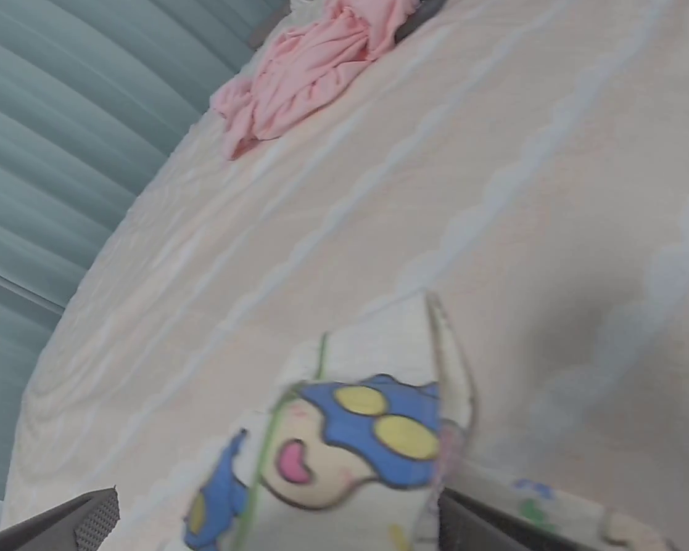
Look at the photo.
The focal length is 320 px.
Seen from the camera, pixel (491, 127) lies at a depth of 16.8cm.
From the viewpoint of this photo, pixel (239, 343) is 18.7cm away.
The straight-line distance between pixel (66, 476) and pixel (491, 127) is 51.8cm.
Pixel (388, 67) lies at roughly 27.4cm from the camera.
Of pixel (242, 163) and pixel (169, 387), the one with the larger depth is pixel (242, 163).
Pixel (390, 135) lies at roughly 21.5cm from the camera.
The camera sees pixel (66, 476) at a depth of 23.6cm.
In the real scene, pixel (388, 67) and pixel (242, 163) are separated by 18.6cm, point to point.
